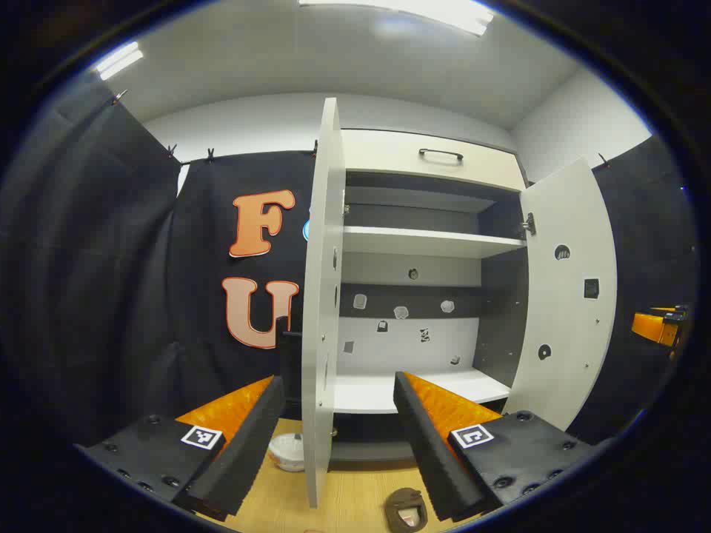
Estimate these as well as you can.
Give me the depth of the white shoe cabinet @ <432, 155>. Tell me briefly.
Answer:
Its depth is about 20.9 inches.
From where the camera stands, is point <463, 115> or point <449, 149> closer? Tell me briefly.
Answer:
Going with point <449, 149>.
For point <232, 134> and point <395, 214>, which is farther from the camera? Tell me briefly.
Answer:
It would be point <232, 134>.
How far back from point <286, 210> is point <303, 98> along the optical axis? Tell me briefly.
Answer:
17.7 inches more distance.
How far does point <449, 149> sit from the white shoe cabinet @ <432, 155>? Tell me briefly.
Answer:
roughly 2.6 inches
Point <257, 226>: less than 10 inches from camera?
Answer:
no
